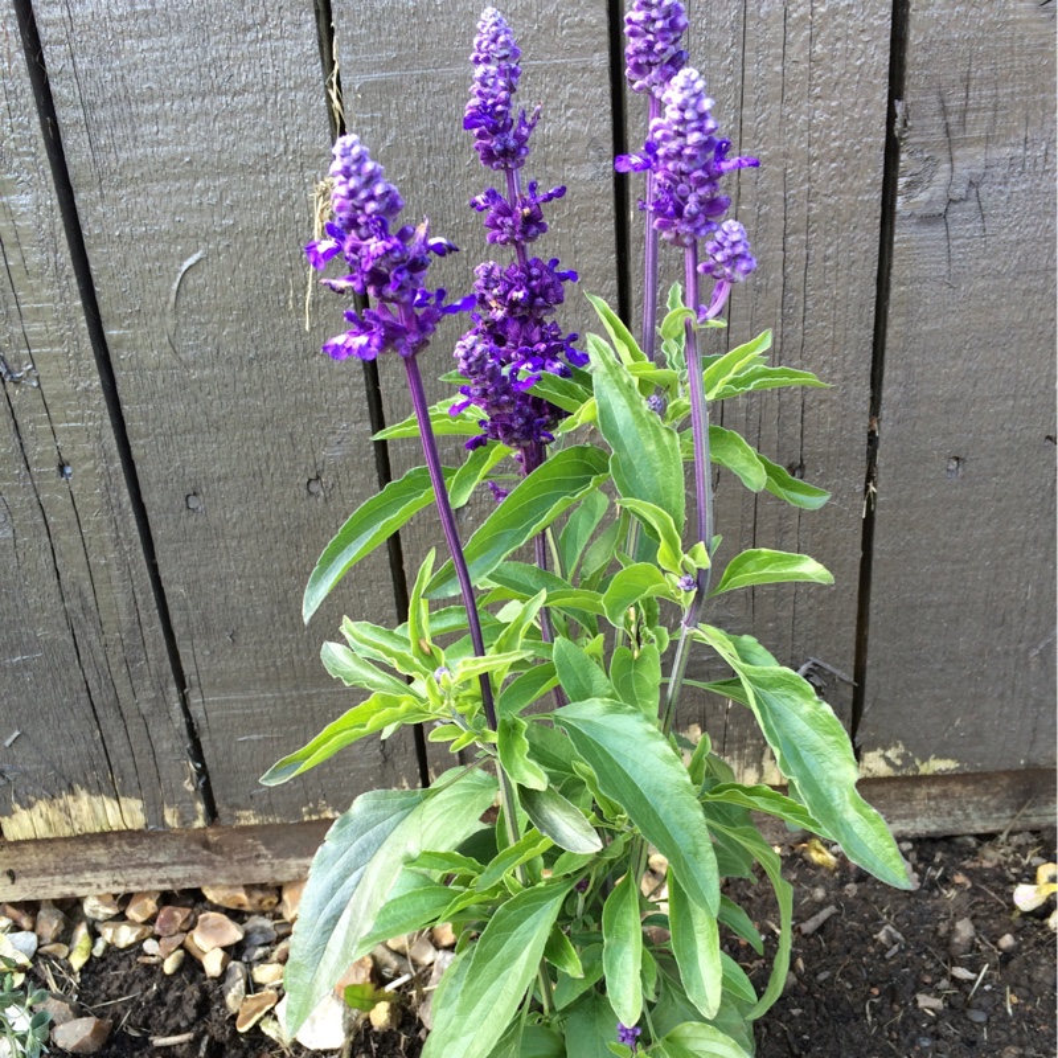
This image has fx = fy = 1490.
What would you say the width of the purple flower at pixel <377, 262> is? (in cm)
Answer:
Around 4.4 centimeters, I'd say.
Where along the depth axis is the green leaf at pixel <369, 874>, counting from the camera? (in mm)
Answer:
Depth: 529 millimeters.
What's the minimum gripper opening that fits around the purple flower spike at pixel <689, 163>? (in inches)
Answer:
About 1.4 inches, judging by the image.
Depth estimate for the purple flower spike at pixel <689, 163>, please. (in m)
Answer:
I'd estimate 0.492 meters.
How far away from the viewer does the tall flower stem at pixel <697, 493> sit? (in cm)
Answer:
Somewhere near 53.3 centimeters.
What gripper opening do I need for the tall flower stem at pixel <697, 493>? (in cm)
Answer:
Around 0.4 centimeters, I'd say.
